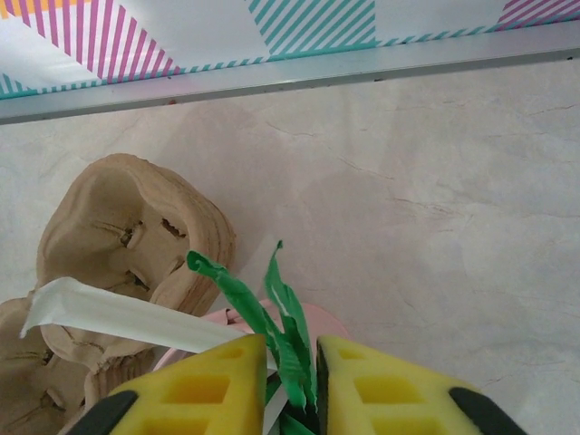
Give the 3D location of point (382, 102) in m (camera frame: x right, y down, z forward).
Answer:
(0.073, -0.088, 0.269)

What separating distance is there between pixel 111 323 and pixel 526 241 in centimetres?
24.6

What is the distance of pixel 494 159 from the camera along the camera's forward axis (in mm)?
244

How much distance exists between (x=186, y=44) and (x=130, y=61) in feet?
0.207

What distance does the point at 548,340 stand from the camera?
0.727ft

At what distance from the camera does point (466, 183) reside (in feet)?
0.807

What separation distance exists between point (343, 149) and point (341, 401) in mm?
229

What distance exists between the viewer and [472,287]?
236mm

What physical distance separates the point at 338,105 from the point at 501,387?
224mm

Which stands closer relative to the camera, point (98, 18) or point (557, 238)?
point (557, 238)

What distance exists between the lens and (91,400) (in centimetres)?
20.1

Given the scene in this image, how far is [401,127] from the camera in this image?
26.3 centimetres

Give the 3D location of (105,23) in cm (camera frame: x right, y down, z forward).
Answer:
(-13.9, -15.1, 27.2)

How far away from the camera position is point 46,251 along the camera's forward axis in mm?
224

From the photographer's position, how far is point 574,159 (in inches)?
9.13

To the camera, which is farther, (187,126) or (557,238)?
(187,126)

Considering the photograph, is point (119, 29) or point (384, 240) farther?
point (119, 29)

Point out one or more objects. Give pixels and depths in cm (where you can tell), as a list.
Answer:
- pink cup (331, 322): 25.1 cm
- white straw (118, 313): 10.5 cm
- green wrapped straws (288, 353)
